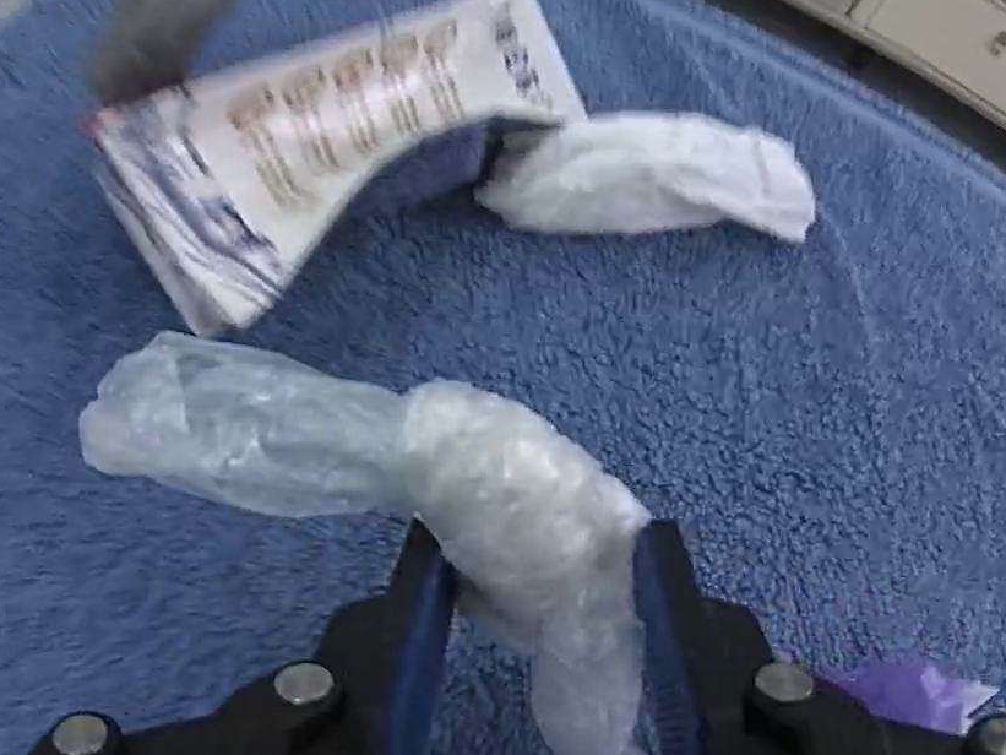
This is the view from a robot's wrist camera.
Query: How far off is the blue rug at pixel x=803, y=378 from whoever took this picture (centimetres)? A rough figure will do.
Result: Approx. 22 centimetres.
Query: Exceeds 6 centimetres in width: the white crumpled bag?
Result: No.
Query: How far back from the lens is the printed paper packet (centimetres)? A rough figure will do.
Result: Approx. 17 centimetres.
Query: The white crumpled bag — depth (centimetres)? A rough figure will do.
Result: Approx. 21 centimetres.
